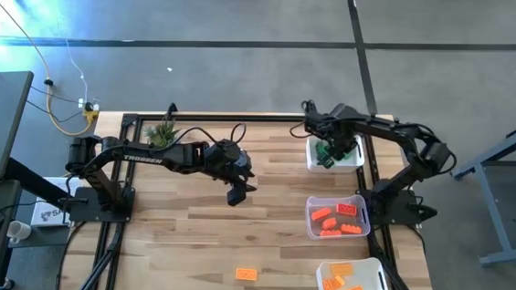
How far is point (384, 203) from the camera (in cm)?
91.2
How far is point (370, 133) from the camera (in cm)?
75.3
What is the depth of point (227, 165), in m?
0.831
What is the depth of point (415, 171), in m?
0.716
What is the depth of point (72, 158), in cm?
67.2
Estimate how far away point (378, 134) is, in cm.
73.5
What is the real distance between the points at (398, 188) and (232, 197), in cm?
47.8
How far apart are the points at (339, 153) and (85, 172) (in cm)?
74.4
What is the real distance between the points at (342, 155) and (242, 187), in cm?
37.5
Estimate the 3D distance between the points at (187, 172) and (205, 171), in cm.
5.6
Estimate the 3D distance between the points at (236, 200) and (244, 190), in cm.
3.5
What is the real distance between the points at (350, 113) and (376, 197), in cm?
30.8
